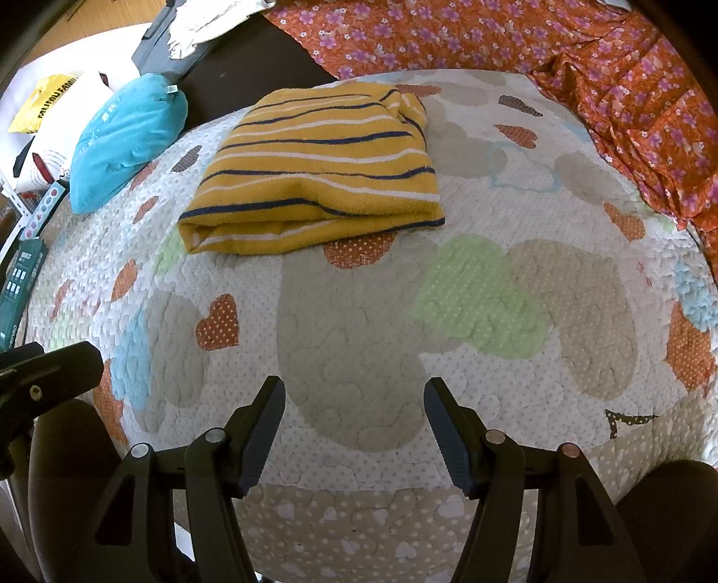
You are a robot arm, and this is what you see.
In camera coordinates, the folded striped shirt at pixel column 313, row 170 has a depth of 18 centimeters.
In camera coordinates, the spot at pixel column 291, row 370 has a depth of 16 centimeters.
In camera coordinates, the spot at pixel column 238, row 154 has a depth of 19 centimeters.
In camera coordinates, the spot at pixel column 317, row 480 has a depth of 13 centimeters.
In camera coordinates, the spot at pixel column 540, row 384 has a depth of 13 centimeters.
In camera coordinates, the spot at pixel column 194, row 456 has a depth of 6 centimeters.
